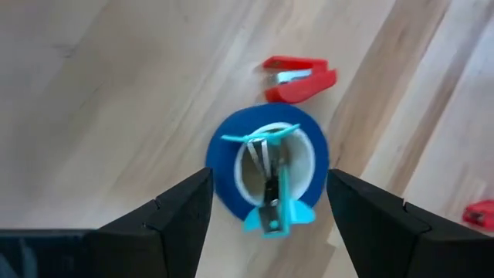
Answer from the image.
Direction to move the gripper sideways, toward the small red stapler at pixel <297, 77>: right.
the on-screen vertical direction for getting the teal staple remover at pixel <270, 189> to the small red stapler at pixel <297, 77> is up
